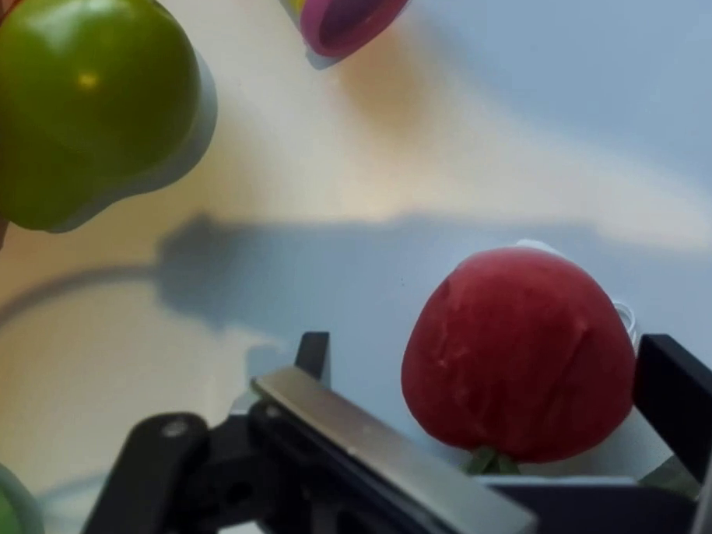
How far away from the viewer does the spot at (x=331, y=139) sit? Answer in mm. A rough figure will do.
It's about 236mm away.

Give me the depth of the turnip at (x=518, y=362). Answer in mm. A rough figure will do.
The camera is 167mm from the turnip at (x=518, y=362).

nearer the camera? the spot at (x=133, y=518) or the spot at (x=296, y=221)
It looks like the spot at (x=133, y=518) is nearer.

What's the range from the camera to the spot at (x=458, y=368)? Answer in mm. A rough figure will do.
The camera is 172mm from the spot at (x=458, y=368).

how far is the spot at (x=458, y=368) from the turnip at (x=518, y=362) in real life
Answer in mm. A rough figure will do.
Somewhere around 18mm.

